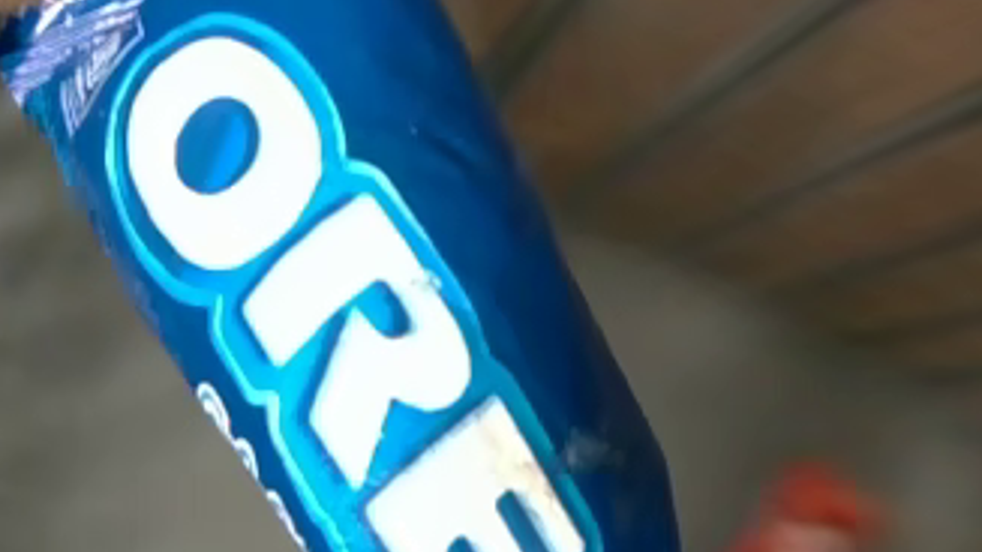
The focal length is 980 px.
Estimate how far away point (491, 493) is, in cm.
6.7
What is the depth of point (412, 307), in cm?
6.8
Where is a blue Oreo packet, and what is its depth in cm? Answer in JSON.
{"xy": [241, 82], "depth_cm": 7.1}
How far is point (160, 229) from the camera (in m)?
0.072
